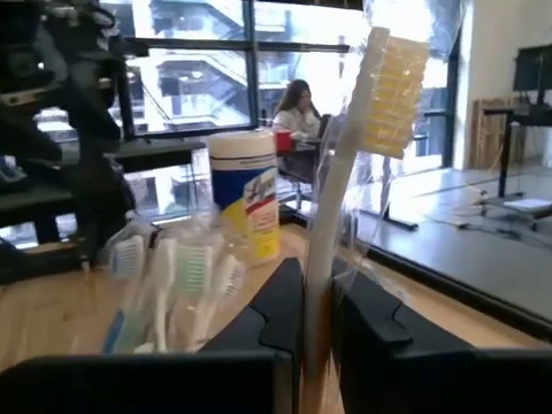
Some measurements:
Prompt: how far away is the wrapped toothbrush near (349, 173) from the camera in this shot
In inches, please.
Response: Roughly 3.3 inches from the viewpoint.

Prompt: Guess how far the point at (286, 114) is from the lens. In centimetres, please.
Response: Depth: 316.7 centimetres.

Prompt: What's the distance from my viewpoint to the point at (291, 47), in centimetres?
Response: That's 382.1 centimetres.

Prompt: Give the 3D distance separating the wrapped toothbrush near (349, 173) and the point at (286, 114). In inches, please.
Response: Approximately 125.3 inches.

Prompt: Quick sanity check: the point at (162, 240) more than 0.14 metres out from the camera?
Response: Yes

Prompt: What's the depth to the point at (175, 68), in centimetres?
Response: Maybe 340.9 centimetres.

